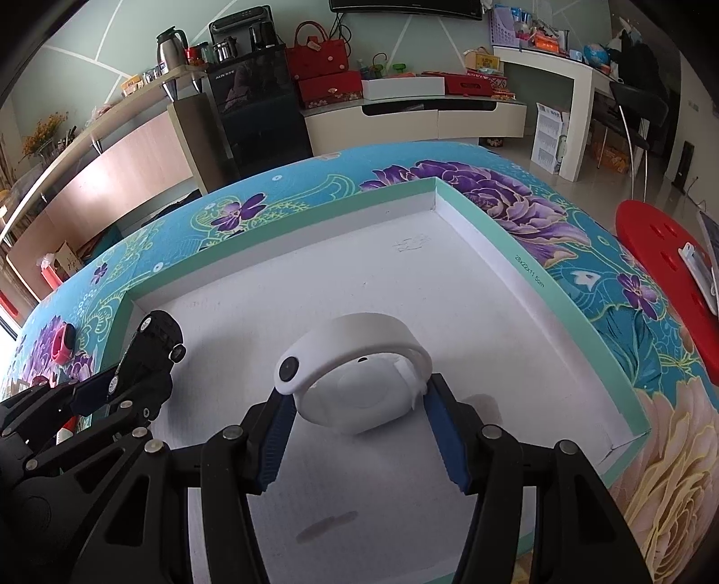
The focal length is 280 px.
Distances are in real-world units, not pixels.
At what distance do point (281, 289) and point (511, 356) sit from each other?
152 mm

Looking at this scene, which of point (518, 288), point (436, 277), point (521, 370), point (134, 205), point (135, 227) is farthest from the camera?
point (135, 227)

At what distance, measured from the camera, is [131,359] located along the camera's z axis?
0.120 metres

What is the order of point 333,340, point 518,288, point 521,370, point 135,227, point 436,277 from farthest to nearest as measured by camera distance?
point 135,227 > point 436,277 > point 518,288 > point 521,370 > point 333,340

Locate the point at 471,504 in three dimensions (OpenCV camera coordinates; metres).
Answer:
(0.049, 0.084, 0.090)

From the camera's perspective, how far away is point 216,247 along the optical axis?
0.190m

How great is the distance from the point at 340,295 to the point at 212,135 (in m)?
1.305

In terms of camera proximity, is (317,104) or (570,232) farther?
(317,104)

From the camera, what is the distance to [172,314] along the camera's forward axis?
19.2 cm

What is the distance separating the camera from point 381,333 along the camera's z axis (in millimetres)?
91

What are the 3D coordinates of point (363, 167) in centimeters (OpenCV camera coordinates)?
(0.6, -16.1, 28.5)

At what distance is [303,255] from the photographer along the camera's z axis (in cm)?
20.6

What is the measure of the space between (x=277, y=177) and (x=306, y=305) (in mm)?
214

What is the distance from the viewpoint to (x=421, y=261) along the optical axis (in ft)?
0.604

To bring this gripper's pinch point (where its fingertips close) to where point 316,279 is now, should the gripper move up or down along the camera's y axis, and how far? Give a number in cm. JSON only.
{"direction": "up", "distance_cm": 5.7}

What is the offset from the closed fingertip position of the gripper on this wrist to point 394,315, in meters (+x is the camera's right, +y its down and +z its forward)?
(0.020, -0.033, 0.030)

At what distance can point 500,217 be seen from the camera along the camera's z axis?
0.674ft

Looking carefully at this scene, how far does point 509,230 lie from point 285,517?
244 millimetres

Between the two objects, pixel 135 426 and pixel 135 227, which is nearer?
pixel 135 426

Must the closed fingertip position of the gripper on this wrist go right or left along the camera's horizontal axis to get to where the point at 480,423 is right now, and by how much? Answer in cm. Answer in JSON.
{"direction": "right", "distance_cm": 3.8}

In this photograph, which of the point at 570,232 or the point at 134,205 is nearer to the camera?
the point at 570,232

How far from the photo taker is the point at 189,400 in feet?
0.464

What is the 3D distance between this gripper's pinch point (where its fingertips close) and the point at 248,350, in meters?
0.076

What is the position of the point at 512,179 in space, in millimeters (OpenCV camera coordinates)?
(173, -146, 248)

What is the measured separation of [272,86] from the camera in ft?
2.572

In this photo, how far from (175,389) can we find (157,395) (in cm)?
2.2

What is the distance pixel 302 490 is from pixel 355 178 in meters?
0.279
